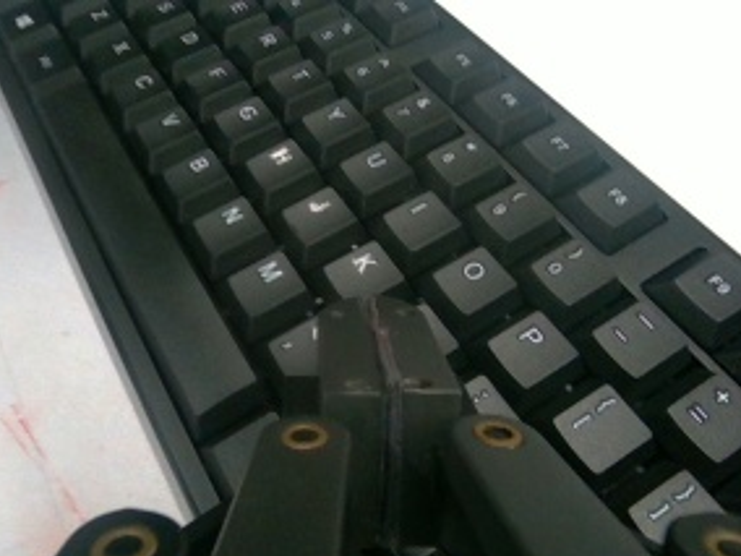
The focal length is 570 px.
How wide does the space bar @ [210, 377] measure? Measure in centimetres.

Roughly 1.6 centimetres.

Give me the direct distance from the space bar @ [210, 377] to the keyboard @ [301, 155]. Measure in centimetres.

Roughly 6.1 centimetres.

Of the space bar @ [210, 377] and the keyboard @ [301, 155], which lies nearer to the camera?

The space bar.

